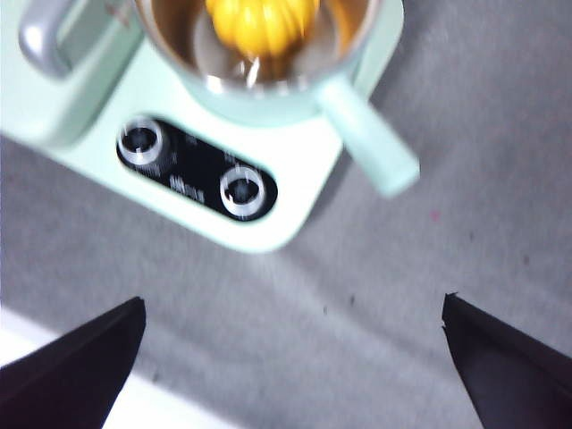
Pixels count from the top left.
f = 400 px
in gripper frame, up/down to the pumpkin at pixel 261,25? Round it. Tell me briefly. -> 4 inches up relative to the gripper axis.
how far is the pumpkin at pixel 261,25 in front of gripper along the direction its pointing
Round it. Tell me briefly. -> 8 inches forward.
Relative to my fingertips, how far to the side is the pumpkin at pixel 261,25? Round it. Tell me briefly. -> 1 inch to the left, roughly.
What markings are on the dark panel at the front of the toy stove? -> It has two round, light-coloured knob markings with small light marks between them.
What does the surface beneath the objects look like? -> It is a plain grey surface.
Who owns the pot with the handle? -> The photo can't show who owns the pot, so I can't tell.
